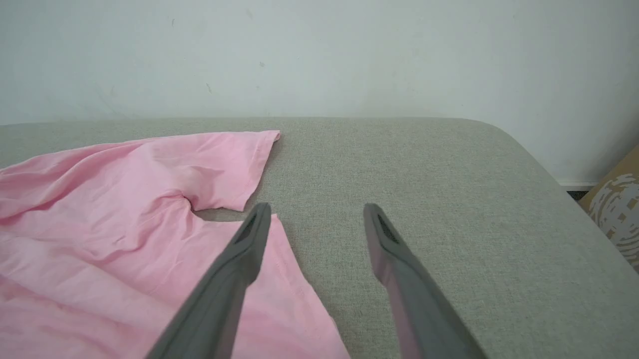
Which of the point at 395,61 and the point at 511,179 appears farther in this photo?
the point at 395,61

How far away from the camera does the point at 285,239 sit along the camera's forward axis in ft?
0.698

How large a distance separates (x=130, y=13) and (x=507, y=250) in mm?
675

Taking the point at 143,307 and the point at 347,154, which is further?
the point at 347,154

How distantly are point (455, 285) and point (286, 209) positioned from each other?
0.163 metres

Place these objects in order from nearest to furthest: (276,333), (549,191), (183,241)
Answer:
1. (276,333)
2. (183,241)
3. (549,191)

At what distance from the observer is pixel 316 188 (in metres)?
0.274

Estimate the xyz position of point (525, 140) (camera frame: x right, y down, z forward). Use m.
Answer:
(0.471, -0.131, 0.553)

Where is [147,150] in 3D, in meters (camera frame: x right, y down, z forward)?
(-0.198, -0.053, 0.276)

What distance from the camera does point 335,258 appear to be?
21.3 centimetres

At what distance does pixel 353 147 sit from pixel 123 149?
28.7 centimetres

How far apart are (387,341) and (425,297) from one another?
124 mm

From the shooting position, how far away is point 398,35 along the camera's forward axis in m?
0.433

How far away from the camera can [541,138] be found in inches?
21.63

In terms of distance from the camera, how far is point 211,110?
557mm

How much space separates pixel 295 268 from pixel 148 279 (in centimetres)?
11.6

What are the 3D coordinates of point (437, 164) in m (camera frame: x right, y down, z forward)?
(0.145, -0.041, 0.306)

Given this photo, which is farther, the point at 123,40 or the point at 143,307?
the point at 123,40

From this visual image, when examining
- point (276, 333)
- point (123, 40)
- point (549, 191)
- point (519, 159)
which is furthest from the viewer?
point (123, 40)

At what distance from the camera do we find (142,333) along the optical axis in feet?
0.538

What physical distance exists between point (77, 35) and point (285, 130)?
0.485 meters

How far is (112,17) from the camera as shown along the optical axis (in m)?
0.431

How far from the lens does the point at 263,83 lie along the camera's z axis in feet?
1.668
